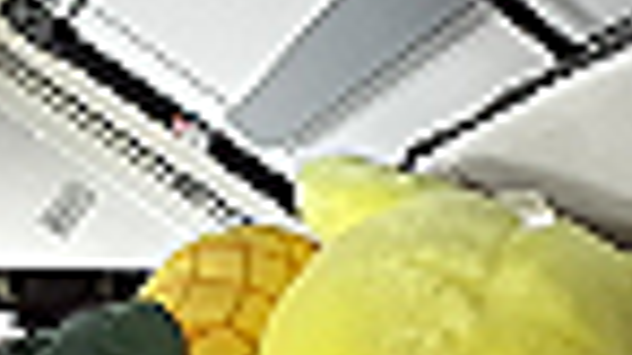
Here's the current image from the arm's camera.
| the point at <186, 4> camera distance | 67 centimeters. |
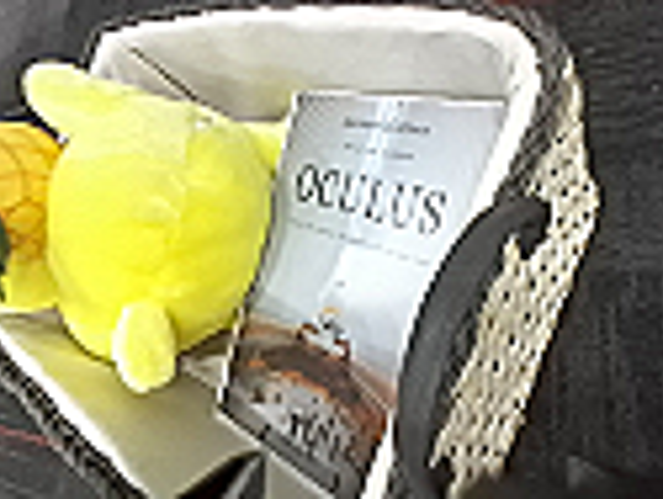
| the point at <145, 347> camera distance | 30 centimeters. |
